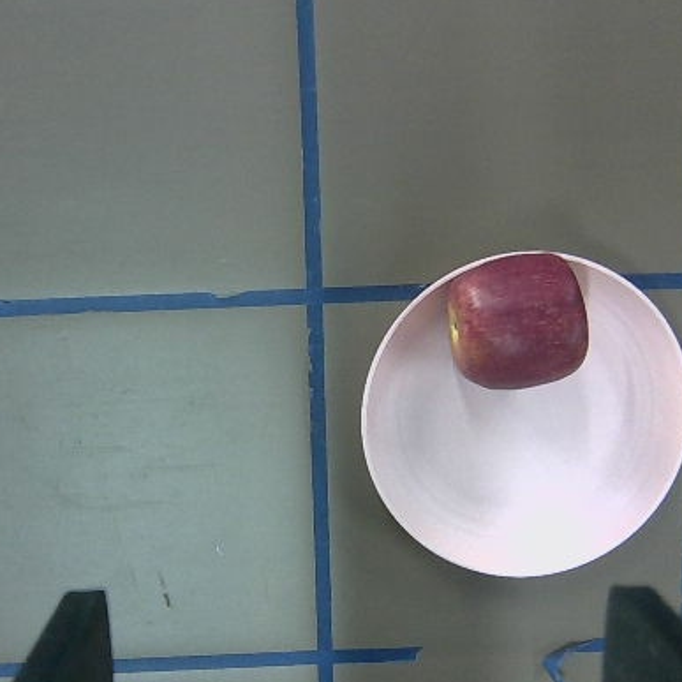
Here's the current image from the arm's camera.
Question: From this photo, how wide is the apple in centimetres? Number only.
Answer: 7.1

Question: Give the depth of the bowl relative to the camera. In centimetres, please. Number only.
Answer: 52.2

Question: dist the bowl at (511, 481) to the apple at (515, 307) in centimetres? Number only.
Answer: 13.5

